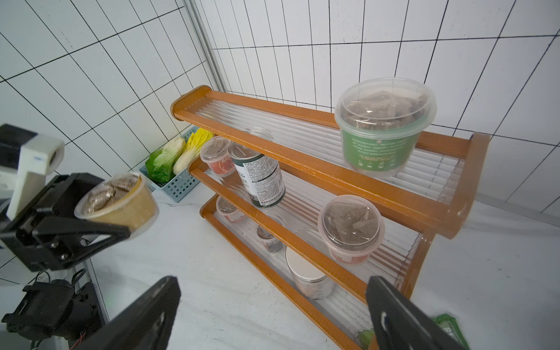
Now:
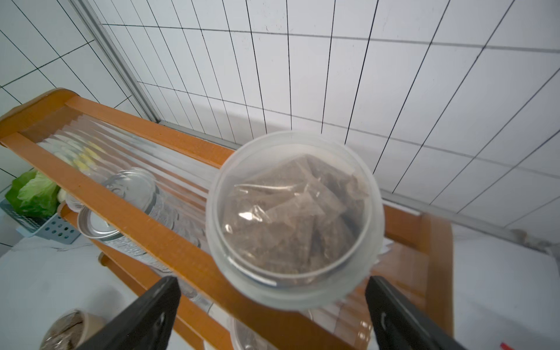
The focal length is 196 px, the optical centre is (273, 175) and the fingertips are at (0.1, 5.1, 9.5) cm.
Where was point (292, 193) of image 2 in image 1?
[384, 101]
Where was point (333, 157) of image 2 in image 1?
[407, 91]
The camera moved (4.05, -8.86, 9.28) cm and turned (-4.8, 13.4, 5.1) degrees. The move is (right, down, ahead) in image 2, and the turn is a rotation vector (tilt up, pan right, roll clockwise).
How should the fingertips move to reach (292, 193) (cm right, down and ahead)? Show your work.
Same point in image 1: (384, 101)
Lens distortion: small, but non-square pixels can throw off triangulation
Depth by eye ≈ 8.5 cm
Right of the camera = (x - centre x) × depth / focal length = (292 - 273) × 8.5 / 196 = 0.8 cm
Down from the camera = (y - centre y) × depth / focal length = (193 - 175) × 8.5 / 196 = 0.8 cm
From the fingertips = (right, down, depth) - fingertips = (0.8, 0.8, 8.5) - (0.1, 5.1, 9.5) = (0.7, -4.3, -1.0) cm
Is that point where the fingertips would close? no
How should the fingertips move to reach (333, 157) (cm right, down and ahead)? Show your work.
Same point in image 1: (407, 91)
Lens distortion: small, but non-square pixels can throw off triangulation
Depth by eye ≈ 9.5 cm
Right of the camera = (x - centre x) × depth / focal length = (333 - 273) × 9.5 / 196 = 2.9 cm
Down from the camera = (y - centre y) × depth / focal length = (157 - 175) × 9.5 / 196 = -0.9 cm
From the fingertips = (right, down, depth) - fingertips = (2.9, -0.9, 9.5) - (0.1, 5.1, 9.5) = (2.8, -6.0, 0.0) cm
Is that point where the fingertips would close? no
